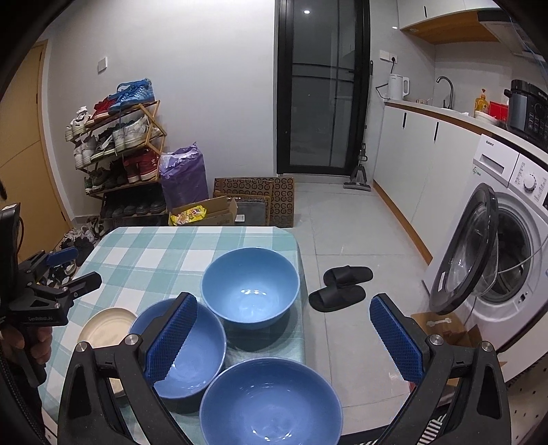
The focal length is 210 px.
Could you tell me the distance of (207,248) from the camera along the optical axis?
53.6 cm

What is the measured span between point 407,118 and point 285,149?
1.086m

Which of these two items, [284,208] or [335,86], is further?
[335,86]

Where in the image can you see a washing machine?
(497, 260)

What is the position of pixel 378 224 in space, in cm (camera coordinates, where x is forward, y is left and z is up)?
(144.2, -69.1, 9.0)

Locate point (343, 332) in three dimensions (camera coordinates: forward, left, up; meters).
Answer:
(0.803, -0.248, -0.407)

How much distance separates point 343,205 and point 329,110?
0.847 m

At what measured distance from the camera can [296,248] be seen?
54.2cm

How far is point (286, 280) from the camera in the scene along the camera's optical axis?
0.384m

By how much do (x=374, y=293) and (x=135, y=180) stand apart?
1.426 metres

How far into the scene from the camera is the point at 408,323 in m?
0.075

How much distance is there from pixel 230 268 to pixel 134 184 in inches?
39.10

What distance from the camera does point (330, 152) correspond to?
5.904 feet

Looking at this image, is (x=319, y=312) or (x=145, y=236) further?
(x=319, y=312)

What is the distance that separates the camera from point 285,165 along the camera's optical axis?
1.877 metres

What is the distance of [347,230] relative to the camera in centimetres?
137.2

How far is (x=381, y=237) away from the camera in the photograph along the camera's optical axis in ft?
4.350
